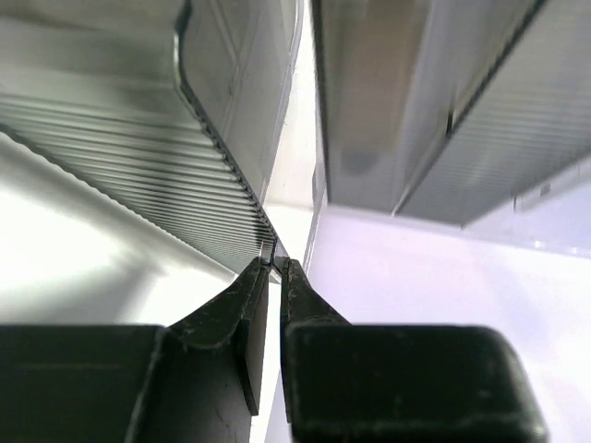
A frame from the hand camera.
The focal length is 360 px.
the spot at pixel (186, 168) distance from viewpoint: 10.5 cm
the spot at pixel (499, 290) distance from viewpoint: 71.6 cm
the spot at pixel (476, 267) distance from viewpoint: 74.1 cm
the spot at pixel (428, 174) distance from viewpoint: 19.1 cm
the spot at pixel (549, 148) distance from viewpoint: 14.0 cm
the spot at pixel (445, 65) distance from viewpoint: 11.0 cm
